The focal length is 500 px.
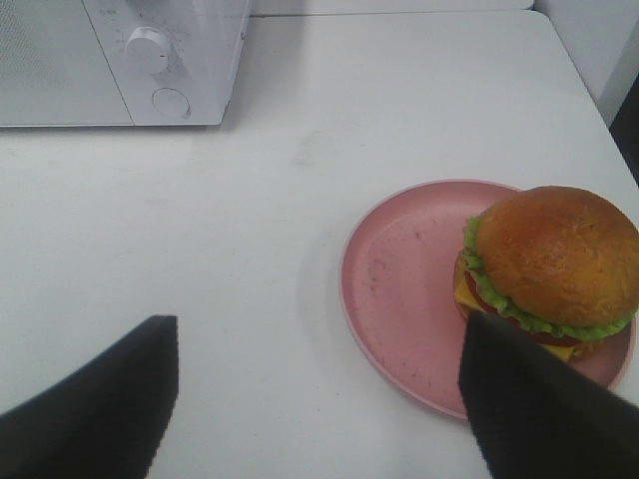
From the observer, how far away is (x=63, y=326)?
1.278ft

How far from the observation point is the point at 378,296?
0.395m

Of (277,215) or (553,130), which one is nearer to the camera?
(277,215)

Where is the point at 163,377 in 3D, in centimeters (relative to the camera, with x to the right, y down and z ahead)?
(-3.4, 3.4, 10.8)

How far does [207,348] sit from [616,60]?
0.499m

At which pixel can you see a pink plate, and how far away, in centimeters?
(399,280), 40.4 centimeters

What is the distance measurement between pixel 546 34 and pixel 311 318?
50.4 cm

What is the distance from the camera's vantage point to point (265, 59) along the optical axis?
2.058 ft

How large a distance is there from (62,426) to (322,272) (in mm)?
344

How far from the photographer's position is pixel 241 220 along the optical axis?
0.455 meters

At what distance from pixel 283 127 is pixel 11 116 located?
28.1 centimetres

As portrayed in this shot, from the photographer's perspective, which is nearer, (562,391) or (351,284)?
(562,391)

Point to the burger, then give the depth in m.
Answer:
(549,270), 0.313 m

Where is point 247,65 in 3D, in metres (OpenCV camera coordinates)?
(-0.090, -0.191, 0.619)

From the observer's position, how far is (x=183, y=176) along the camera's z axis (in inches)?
19.56

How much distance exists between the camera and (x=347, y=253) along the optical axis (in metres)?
0.405

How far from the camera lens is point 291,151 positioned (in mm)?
515

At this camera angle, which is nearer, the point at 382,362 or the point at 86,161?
the point at 382,362

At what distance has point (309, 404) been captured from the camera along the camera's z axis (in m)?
0.343
